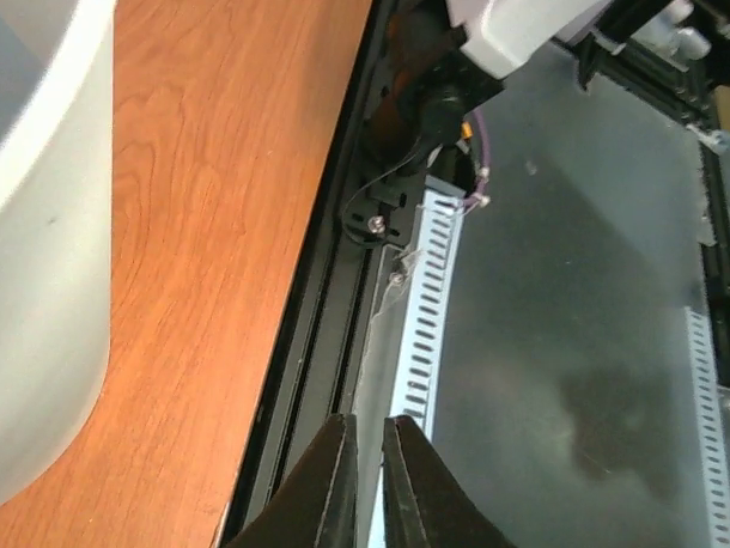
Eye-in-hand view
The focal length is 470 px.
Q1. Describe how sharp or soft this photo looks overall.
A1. The photo is somewhat soft and grainy, with the far parts at the upper right looking blurrier.

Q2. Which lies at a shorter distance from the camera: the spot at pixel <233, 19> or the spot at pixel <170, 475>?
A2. the spot at pixel <170, 475>

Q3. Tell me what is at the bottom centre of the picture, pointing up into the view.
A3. It is a pair of dark, tapered gripper fingers.

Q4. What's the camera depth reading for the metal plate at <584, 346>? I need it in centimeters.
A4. 47.3 centimetres

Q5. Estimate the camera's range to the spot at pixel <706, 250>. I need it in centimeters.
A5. 61.7 centimetres

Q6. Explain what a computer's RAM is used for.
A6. RAM temporarily holds the data and programs that the computer is actively using so they can be accessed quickly.

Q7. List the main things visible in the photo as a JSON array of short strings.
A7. ["wood-grain surface", "smooth white curved object", "black metal rail", "slotted pale strips", "grey flat surface", "black and white robot parts", "purple cable", "dark gripper fingers"]

